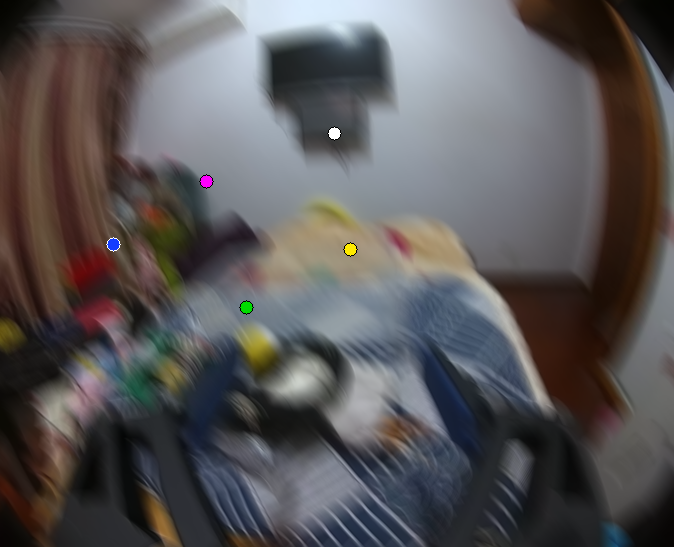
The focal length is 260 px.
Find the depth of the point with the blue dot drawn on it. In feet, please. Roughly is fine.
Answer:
Roughly 4 ft
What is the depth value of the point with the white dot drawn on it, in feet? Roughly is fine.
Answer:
Roughly 4 ft
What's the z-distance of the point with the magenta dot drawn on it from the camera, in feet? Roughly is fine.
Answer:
Roughly 5 ft
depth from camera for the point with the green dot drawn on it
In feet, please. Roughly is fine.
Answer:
Roughly 1 ft
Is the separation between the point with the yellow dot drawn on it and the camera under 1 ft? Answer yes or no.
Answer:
No
